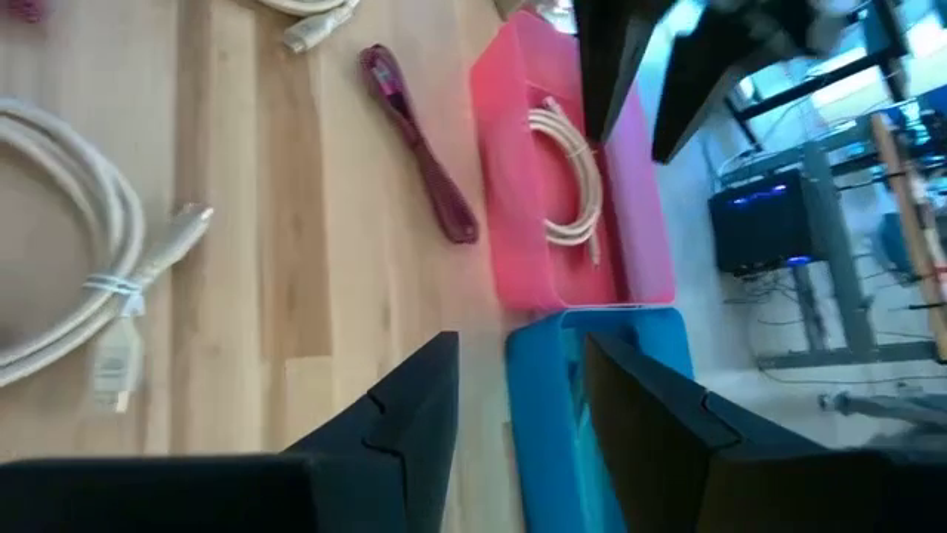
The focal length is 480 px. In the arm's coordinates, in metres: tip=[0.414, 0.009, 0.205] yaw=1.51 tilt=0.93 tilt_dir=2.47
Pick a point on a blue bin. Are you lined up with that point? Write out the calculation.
Blue bin: at (570, 504)
Spot straight below the gripper: (268, 403)
Offset right in the image ≈ 0.199 m
Offset up in the image ≈ -0.060 m
Image right, in the arm's axes = (cos(yaw), sin(yaw)) = (cos(1.51), sin(1.51)) = (0.061, 0.998)
Image up, in the arm's axes = (-sin(yaw), cos(yaw)) = (-0.998, 0.061)
Move = offset right × image right + offset up × image up = 0.199 × (0.061, 0.998) + (-0.060) × (-0.998, 0.061) = (0.072, 0.195) m
Goal = tip + move = (0.414, 0.009) + (0.072, 0.195) = (0.486, 0.204) m
Length of the move = √(0.072² + 0.195²) = 0.208 m
Lined up (within 0.02 m)? 0.208 ≥ 0.02, so no
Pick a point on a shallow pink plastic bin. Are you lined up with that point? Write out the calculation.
Shallow pink plastic bin: at (548, 274)
Spot straight below the gripper: (268, 403)
Offset right in the image ≈ 0.168 m
Offset up in the image ≈ 0.097 m
Image right, in the arm's axes = (cos(yaw), sin(yaw)) = (cos(1.51), sin(1.51)) = (0.061, 0.998)
Image up, in the arm's axes = (-sin(yaw), cos(yaw)) = (-0.998, 0.061)
Move = offset right × image right + offset up × image up = 0.168 × (0.061, 0.998) + 0.097 × (-0.998, 0.061) = (-0.087, 0.174) m
Goal = tip + move = (0.414, 0.009) + (-0.087, 0.174) = (0.327, 0.183) m
Length of the move = √((-0.087)² + 0.174²) = 0.195 m
Lined up (within 0.02 m)? 0.195 ≥ 0.02, so no
